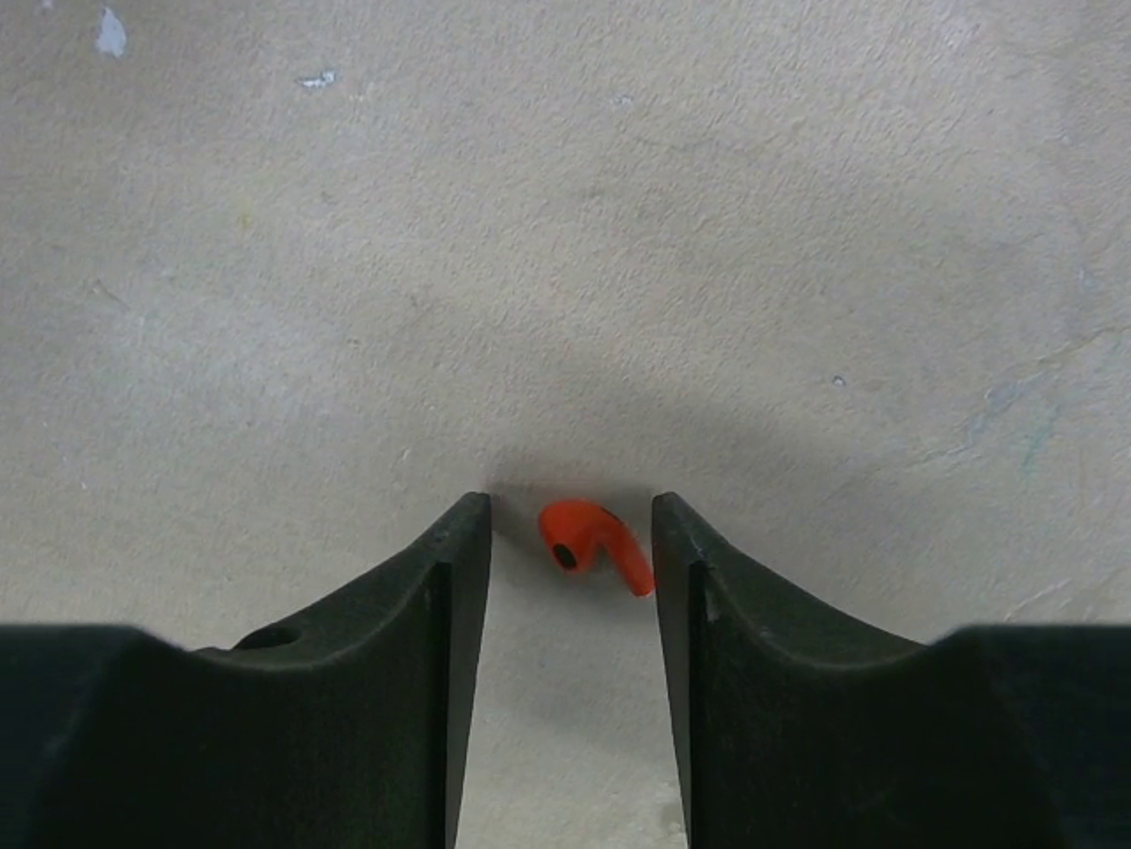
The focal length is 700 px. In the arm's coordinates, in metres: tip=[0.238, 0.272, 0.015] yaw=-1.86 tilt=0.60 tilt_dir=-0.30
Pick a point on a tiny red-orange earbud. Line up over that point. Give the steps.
Tiny red-orange earbud: at (578, 529)
Where the gripper would land: (571, 500)
Error right in the image ≈ 0.002 m
Error up in the image ≈ -0.006 m
Image right, in the arm's axes = (cos(yaw), sin(yaw)) = (cos(-1.86), sin(-1.86)) = (-0.285, -0.958)
Image up, in the arm's axes = (-sin(yaw), cos(yaw)) = (0.958, -0.285)
Move = error right × image right + error up × image up = 0.002 × (-0.285, -0.958) + (-0.006) × (0.958, -0.285) = (-0.006, 0.000) m
New position = tip + move = (0.238, 0.272) + (-0.006, 0.000) = (0.232, 0.272) m
Distance to move = √((-0.006)² + 0.000²) = 0.006 m
Lined up before moving (within 0.02 m)? 0.006 < 0.02, so yes
